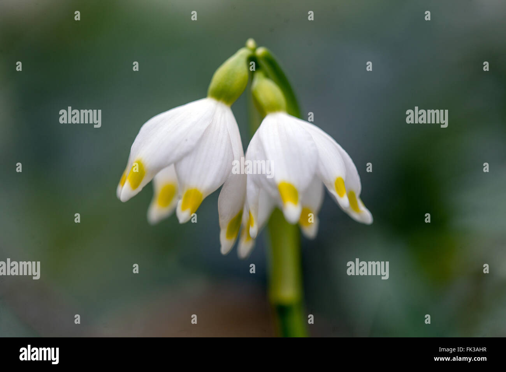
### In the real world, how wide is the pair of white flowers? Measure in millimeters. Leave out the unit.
41

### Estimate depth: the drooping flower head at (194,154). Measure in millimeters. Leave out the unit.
104

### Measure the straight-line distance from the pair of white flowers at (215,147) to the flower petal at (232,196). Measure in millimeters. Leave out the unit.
9

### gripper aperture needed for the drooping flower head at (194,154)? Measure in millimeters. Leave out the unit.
20

